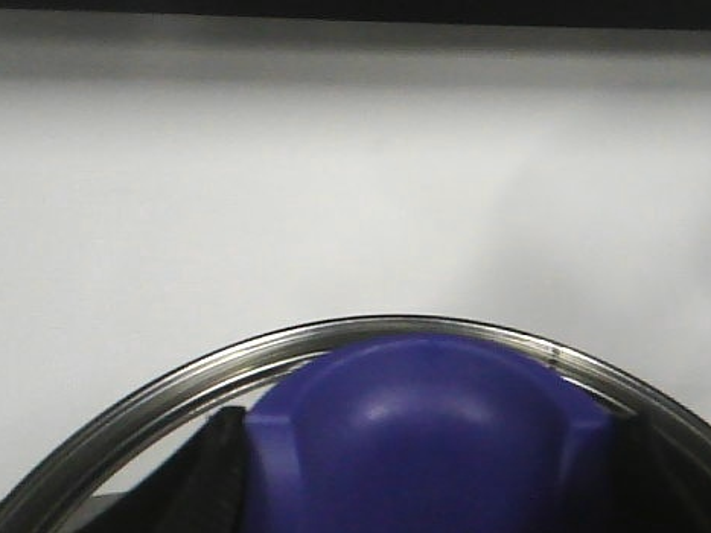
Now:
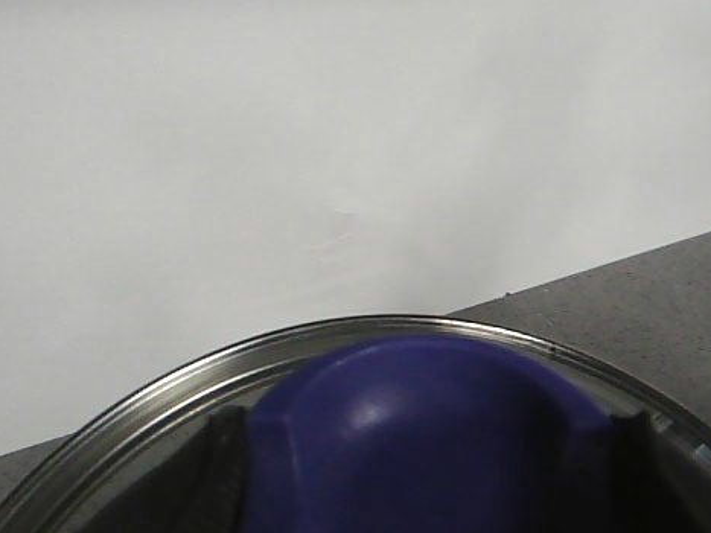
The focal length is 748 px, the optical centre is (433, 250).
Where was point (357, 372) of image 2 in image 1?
moved
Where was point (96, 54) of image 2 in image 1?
[629, 189]
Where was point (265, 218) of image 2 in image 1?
[704, 324]
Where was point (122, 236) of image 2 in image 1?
[600, 320]
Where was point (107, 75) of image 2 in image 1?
[630, 204]
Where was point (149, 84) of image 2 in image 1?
[656, 213]
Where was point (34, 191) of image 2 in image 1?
[557, 279]
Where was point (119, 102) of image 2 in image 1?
[631, 224]
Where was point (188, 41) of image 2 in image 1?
[692, 185]
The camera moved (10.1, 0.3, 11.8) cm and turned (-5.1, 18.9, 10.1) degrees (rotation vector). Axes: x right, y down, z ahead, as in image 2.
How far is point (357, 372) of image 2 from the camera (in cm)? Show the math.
In image 1: it moved, so can't triangulate
Depth ≈ 12.0 cm
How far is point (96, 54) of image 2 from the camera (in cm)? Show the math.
In image 1: (629, 189)
Lens distortion: small
Without the rotation = (629, 189) rotated by (5.1, -18.9, -10.1) degrees = (360, 112)
Shift in x = 360 - 96 = 264 px
Pixels from centre = 360 - 433 = -73 px
Depth = (focal length × move right - pixels from centre × move ahead) / shift = (748 × 10.1 - (-73) × 11.8) / 264 = (7554.8 - (-861.4)) / 264 = 8416.2 / 264 = 31.9 cm
